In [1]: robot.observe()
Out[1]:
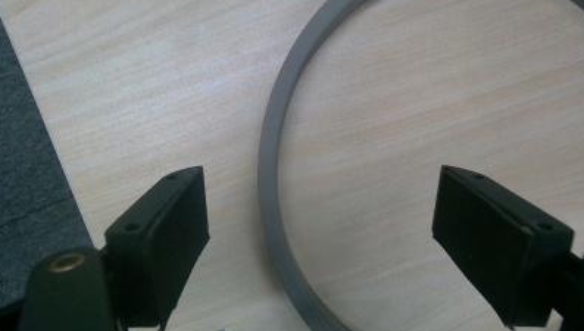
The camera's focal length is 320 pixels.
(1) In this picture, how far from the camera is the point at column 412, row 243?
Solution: Roughly 153 mm from the viewpoint.
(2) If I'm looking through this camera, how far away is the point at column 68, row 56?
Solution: 130 mm or so.
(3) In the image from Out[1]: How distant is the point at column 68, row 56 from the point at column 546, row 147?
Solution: It comes to 224 mm.
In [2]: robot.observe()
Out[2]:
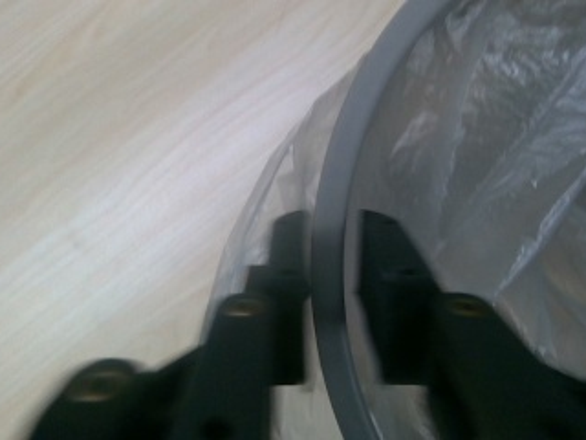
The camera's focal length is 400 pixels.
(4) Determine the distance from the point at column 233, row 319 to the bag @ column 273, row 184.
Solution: I get 296 mm.
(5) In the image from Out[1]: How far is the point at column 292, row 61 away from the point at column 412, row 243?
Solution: Roughly 101 mm in a straight line.
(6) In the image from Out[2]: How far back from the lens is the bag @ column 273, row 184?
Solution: Estimated at 361 mm.
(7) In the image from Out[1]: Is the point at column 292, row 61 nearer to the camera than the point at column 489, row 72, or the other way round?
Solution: The point at column 292, row 61 is closer to the camera.
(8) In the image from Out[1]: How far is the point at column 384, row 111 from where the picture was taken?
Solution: 148 mm or so.
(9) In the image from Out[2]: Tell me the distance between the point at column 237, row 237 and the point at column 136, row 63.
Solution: Straight line: 179 mm.
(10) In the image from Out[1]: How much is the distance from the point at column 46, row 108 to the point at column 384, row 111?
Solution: Somewhere around 146 mm.
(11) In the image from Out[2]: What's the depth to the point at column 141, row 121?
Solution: Roughly 348 mm from the viewpoint.
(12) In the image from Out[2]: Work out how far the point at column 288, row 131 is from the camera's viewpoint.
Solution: 364 mm or so.
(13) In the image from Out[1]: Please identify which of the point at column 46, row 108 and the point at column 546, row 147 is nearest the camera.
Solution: The point at column 46, row 108 sits closer.
